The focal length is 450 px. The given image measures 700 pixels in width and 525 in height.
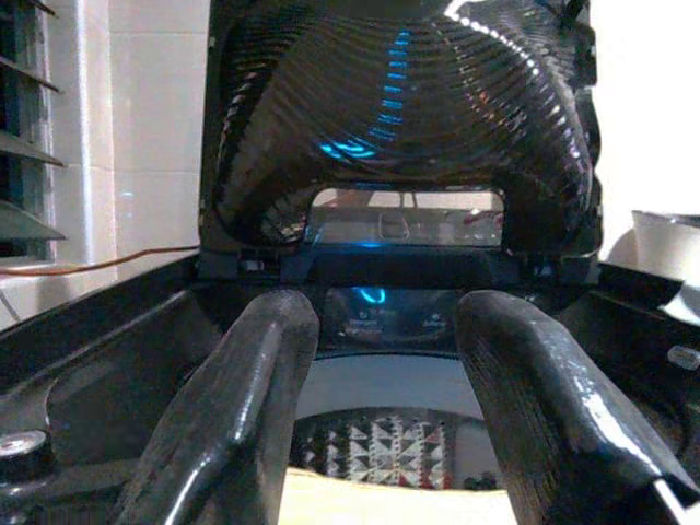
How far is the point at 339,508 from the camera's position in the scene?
18.4 cm

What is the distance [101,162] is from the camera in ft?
3.169

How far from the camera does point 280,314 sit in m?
0.081

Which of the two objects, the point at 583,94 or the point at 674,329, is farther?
the point at 583,94

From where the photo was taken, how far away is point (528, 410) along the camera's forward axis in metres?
0.067

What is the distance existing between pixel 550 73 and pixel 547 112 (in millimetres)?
46

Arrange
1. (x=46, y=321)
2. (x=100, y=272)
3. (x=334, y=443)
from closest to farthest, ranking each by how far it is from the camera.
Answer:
(x=46, y=321), (x=334, y=443), (x=100, y=272)

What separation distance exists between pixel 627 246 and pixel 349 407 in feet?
2.432

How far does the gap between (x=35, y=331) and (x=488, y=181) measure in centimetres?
46.5

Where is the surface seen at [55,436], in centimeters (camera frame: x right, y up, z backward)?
(-17.2, -9.8, -24.7)

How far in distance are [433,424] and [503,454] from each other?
676mm

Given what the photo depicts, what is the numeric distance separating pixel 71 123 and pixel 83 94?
0.064 meters

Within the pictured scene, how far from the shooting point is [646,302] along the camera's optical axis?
486 mm

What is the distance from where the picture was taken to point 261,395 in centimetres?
6.3

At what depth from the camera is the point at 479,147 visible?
0.520 meters

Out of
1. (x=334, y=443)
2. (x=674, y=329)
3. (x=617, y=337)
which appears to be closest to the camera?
(x=674, y=329)

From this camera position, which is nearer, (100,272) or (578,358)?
(578,358)

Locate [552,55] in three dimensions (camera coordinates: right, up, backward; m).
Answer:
(0.235, 0.253, -0.534)

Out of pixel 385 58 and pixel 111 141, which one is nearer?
pixel 385 58

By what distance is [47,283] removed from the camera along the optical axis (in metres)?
0.785

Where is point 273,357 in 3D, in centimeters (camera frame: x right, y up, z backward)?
(-1.3, -1.5, -6.9)

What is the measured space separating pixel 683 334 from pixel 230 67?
58.4 centimetres

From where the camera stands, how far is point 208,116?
568mm
